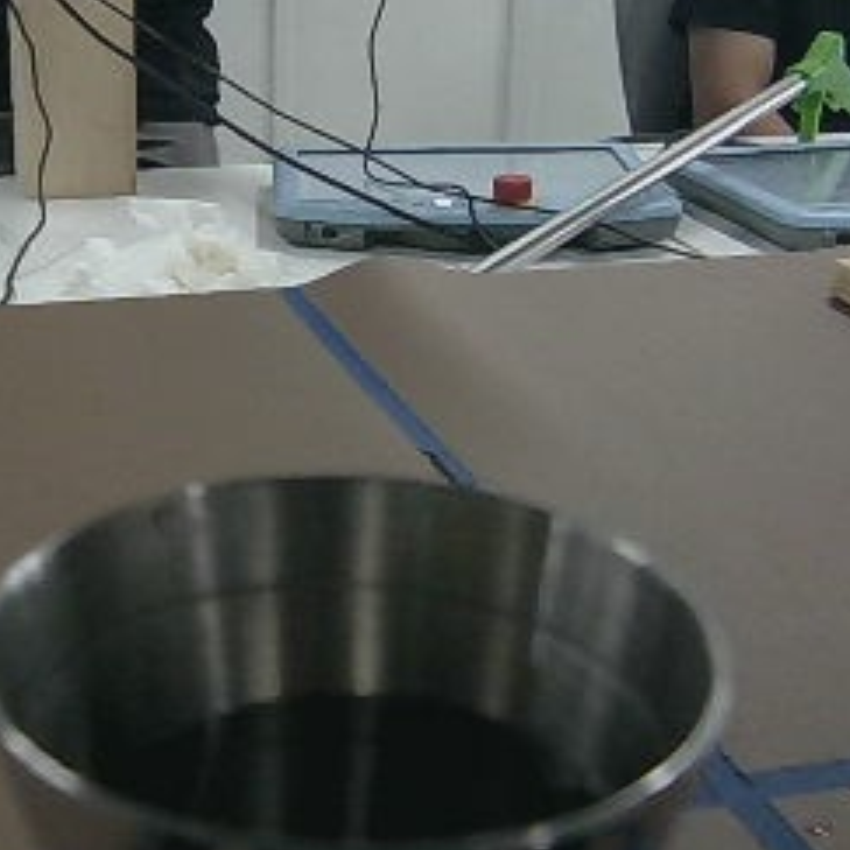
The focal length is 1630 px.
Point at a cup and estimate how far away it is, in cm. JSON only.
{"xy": [351, 746], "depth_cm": 13.1}
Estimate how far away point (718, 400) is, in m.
0.615
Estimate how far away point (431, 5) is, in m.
2.735
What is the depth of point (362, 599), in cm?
13.2
